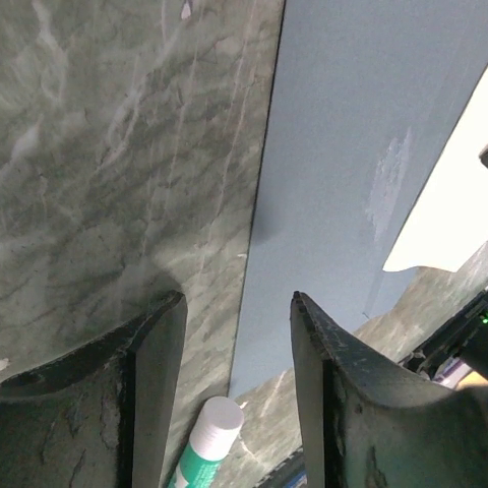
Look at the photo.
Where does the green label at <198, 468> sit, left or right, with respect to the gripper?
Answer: left
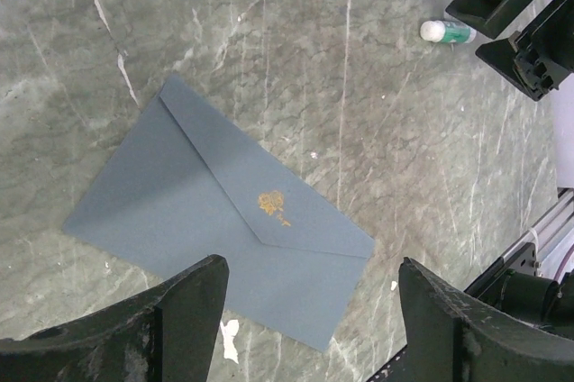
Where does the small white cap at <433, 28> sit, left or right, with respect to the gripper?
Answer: right
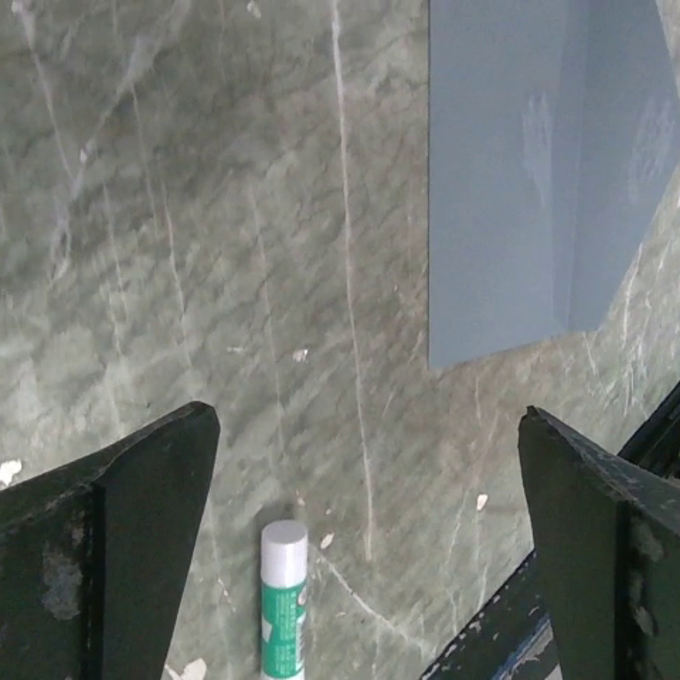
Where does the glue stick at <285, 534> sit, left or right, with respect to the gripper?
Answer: left
